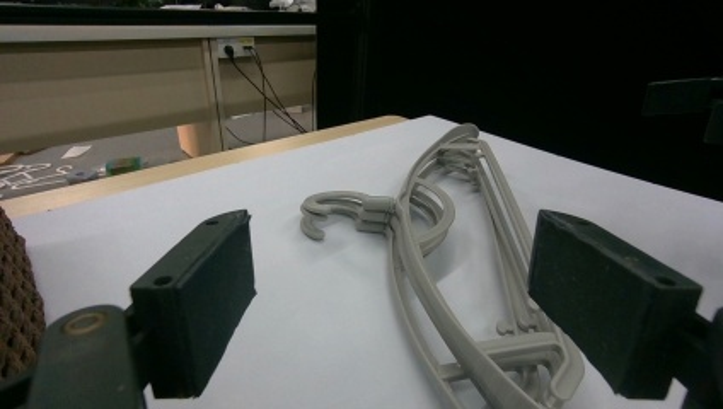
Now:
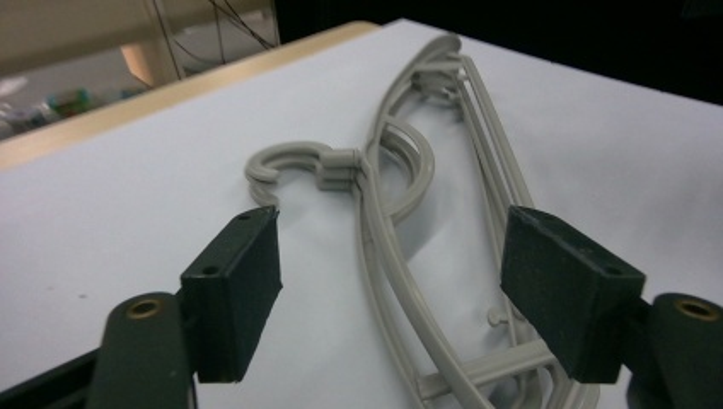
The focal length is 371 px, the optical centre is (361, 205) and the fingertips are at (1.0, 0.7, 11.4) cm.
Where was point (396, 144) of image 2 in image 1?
[423, 201]
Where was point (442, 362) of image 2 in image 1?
[462, 344]
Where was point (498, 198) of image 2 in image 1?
[509, 249]
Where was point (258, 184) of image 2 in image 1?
[311, 218]
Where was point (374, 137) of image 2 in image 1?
[406, 190]
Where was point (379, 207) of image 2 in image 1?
[410, 236]
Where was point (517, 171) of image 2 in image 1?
[526, 230]
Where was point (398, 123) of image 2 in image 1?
[426, 183]
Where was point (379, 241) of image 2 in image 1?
[409, 264]
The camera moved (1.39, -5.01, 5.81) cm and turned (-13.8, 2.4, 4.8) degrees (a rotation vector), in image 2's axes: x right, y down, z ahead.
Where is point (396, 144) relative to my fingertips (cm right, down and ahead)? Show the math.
Same point in image 1: (423, 201)
Lens distortion: small
Corrected for the turn = (423, 201) rotated by (13.8, -2.4, -4.8) degrees = (405, 105)
Parallax in y = 105 - 144 = -39 px
Pixels from centre = 105 - 205 = -100 px
Depth = (focal length * move down - pixels from centre * move ahead) / parallax = (371 * (-5.01) - (-100) * 5.81) / (-39) = (-1858.71 - (-581)) / (-39) = -1277.71 / (-39) = 32.8 cm
Right of the camera = (x - centre x) * depth / focal length = (396 - 361) * 32.8 / 371 = 3.1 cm
Down from the camera = (y - centre y) * depth / focal length = (144 - 205) * 32.8 / 371 = -5.4 cm
From the fingertips = (right, down, depth) - fingertips = (3.1, -5.4, 32.8) - (1.0, 0.7, 11.4) = (2.1, -6.1, 21.4) cm
Between the fingers? no
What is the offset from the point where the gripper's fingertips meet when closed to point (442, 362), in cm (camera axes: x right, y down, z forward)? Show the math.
Same point in image 1: (462, 344)
Lens distortion: small
Corrected for the turn = (462, 344) rotated by (13.8, -2.4, -4.8) degrees = (447, 240)
Parallax in y = 240 - 362 = -122 px
Pixels from centre = 240 - 205 = 35 px
Depth = (focal length * move down - pixels from centre * move ahead) / parallax = (371 * (-5.01) - 35 * 5.81) / (-122) = (-1858.71 - 203.35) / (-122) = -2062.06 / (-122) = 16.9 cm
Right of the camera = (x - centre x) * depth / focal length = (442 - 361) * 16.9 / 371 = 3.7 cm
Down from the camera = (y - centre y) * depth / focal length = (362 - 205) * 16.9 / 371 = 7.2 cm
From the fingertips = (right, down, depth) - fingertips = (3.7, 7.2, 16.9) - (1.0, 0.7, 11.4) = (2.7, 6.5, 5.5) cm
Between the fingers? no
